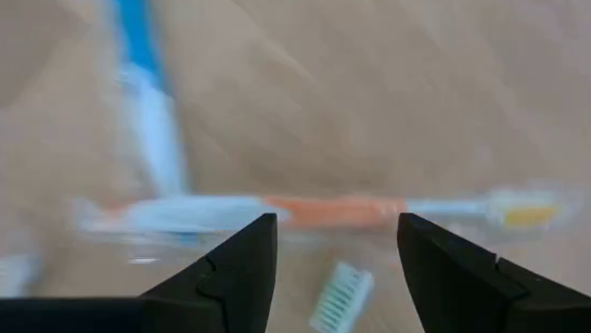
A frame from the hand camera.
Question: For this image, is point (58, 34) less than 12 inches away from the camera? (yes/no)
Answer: Yes

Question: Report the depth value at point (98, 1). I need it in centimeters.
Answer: 13.7 centimeters

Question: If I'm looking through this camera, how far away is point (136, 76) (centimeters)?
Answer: 13.8 centimeters

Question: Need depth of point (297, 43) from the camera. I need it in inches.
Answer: 5.6 inches

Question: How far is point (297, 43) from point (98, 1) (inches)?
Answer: 3.1 inches

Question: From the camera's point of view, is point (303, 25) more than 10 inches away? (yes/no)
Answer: No

